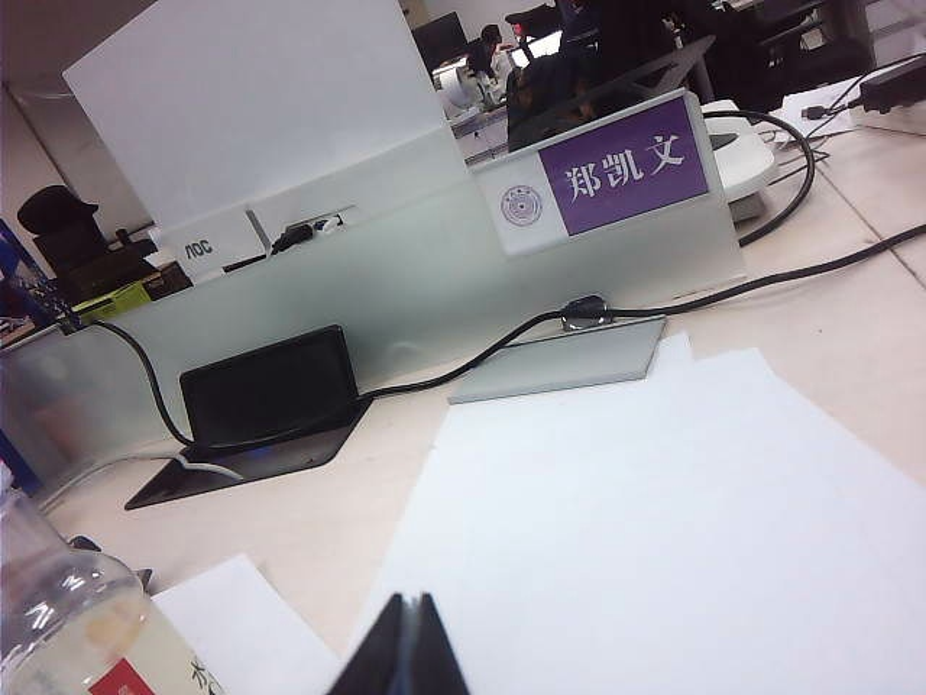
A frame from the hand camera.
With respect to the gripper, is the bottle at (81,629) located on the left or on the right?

left

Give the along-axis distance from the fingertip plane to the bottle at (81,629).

~0.090 m

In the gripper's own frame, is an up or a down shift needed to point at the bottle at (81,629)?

down

